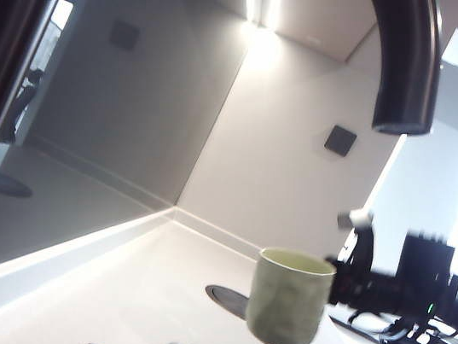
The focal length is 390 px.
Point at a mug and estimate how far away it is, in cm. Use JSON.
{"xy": [286, 298], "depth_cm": 40.7}
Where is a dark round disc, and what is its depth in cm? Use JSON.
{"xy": [227, 298], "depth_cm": 84.8}
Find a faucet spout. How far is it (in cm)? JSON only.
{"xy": [406, 76], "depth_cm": 15.5}
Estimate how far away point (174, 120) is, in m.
0.891
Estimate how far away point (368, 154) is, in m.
1.305
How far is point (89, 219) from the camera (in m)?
0.665
